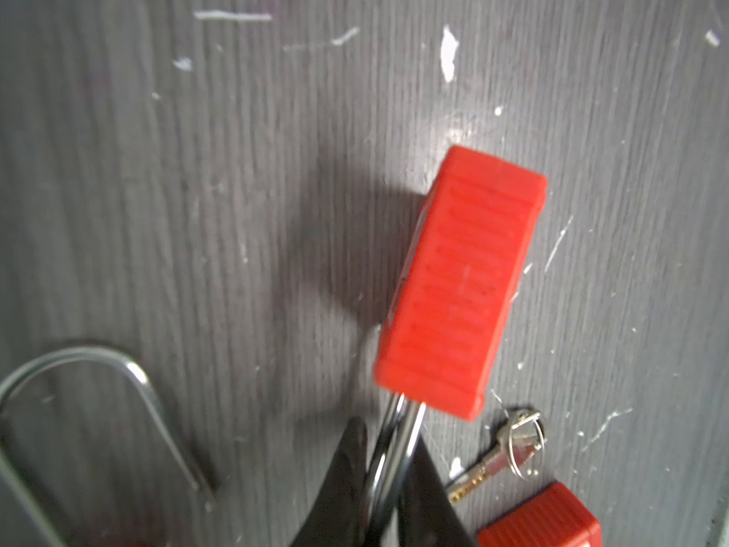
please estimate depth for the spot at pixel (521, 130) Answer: 3.8 inches
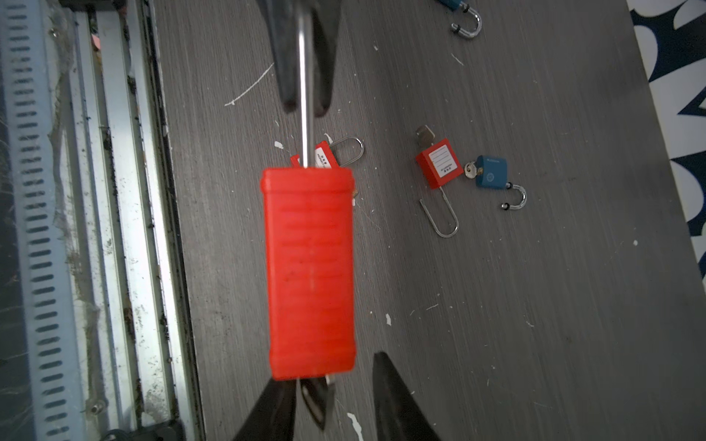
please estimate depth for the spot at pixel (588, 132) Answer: 14.5 inches
